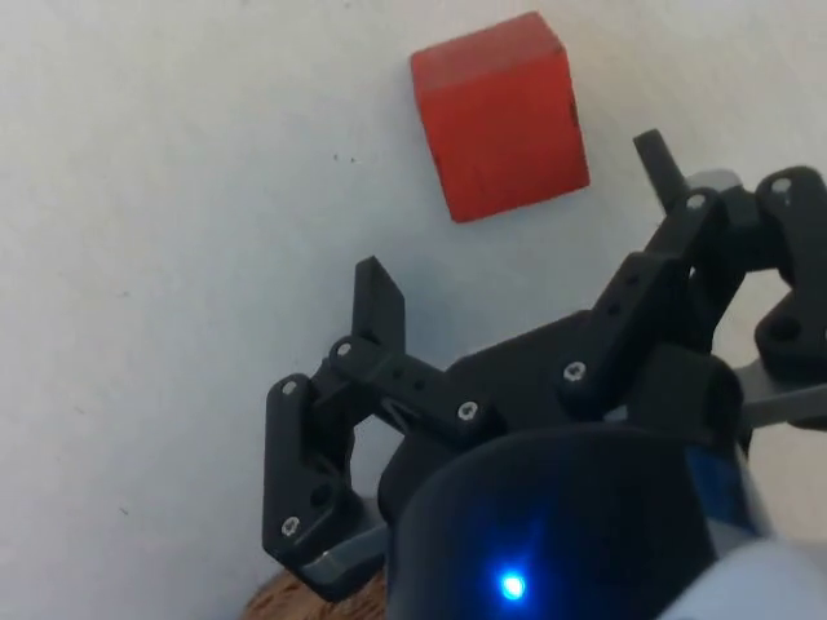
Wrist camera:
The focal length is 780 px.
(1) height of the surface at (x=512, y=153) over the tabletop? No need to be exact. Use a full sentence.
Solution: The surface at (x=512, y=153) is 2 in above the tabletop.
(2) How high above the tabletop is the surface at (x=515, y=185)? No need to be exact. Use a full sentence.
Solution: The surface at (x=515, y=185) is 2 in above the tabletop.
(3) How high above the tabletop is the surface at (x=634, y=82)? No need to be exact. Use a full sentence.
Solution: Measured up from the tabletop, the surface at (x=634, y=82) is at 0 in.
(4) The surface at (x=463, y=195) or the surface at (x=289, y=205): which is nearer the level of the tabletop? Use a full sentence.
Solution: The one that's lower is the surface at (x=289, y=205).
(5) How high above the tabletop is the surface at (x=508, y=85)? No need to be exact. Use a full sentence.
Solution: Relative to the tabletop, the height of the surface at (x=508, y=85) is 2 in.
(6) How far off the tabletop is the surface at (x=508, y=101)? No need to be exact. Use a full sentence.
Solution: The surface at (x=508, y=101) is 2 in above the tabletop.
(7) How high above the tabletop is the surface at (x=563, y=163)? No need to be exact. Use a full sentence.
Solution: The surface at (x=563, y=163) is 2 in above the tabletop.
